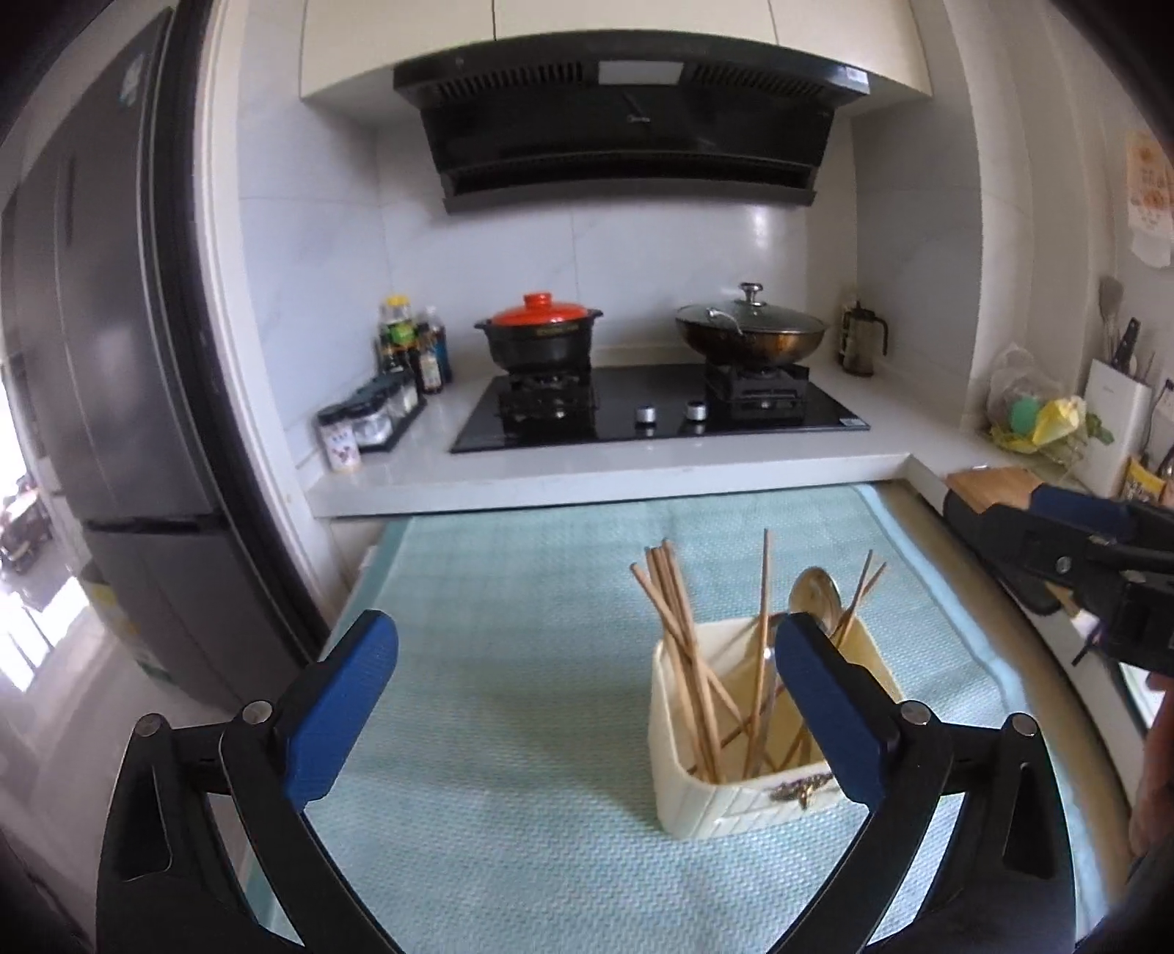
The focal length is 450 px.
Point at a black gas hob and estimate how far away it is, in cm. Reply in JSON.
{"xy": [637, 392], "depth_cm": 92.6}
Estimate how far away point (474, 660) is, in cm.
44.6
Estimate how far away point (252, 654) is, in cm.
81.3
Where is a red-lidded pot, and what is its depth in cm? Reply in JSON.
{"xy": [540, 336], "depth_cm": 78.9}
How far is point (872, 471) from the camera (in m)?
0.646
